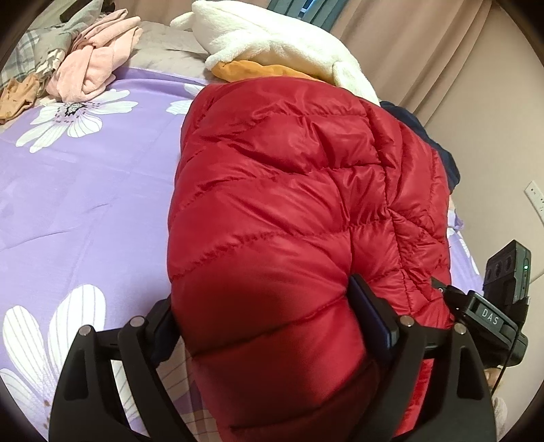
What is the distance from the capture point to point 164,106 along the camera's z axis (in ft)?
0.958

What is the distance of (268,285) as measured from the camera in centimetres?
7.0

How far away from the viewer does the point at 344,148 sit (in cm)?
9.5

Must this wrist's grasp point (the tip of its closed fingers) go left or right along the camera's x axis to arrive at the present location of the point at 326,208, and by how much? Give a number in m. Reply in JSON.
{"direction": "right", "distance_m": 0.023}

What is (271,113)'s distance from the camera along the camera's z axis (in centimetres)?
9.0

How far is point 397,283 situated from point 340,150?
79 millimetres

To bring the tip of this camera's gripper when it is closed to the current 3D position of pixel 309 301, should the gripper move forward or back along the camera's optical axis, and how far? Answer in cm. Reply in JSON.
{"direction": "back", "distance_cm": 5.8}

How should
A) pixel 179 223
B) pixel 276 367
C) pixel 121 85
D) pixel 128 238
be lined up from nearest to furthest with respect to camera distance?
pixel 276 367 → pixel 179 223 → pixel 128 238 → pixel 121 85

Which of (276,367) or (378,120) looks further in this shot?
(378,120)

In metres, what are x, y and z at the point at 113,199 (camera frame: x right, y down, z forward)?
(-0.156, -0.027, 0.163)

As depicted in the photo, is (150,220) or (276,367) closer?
(276,367)

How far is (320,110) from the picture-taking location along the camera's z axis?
9.5 cm

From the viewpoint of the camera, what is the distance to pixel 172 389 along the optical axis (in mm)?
99

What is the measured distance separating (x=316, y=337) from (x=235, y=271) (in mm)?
37

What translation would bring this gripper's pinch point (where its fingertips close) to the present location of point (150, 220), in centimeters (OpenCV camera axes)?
(-11.2, -4.1, 3.9)

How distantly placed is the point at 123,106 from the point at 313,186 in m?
0.375

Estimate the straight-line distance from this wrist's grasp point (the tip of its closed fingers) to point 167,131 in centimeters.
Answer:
26.1

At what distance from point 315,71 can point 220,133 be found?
1.345 ft

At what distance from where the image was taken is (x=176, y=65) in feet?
1.027

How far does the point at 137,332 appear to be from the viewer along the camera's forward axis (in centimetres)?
6.1

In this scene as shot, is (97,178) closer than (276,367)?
No

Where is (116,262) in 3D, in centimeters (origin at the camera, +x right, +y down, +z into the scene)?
(-12.5, 2.9, 13.4)

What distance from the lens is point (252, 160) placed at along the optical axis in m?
0.088

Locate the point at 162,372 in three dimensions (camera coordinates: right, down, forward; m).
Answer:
(-0.074, 0.097, 0.103)

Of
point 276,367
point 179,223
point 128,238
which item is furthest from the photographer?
point 128,238

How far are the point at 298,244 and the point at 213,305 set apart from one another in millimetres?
39

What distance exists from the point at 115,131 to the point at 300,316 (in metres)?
0.322
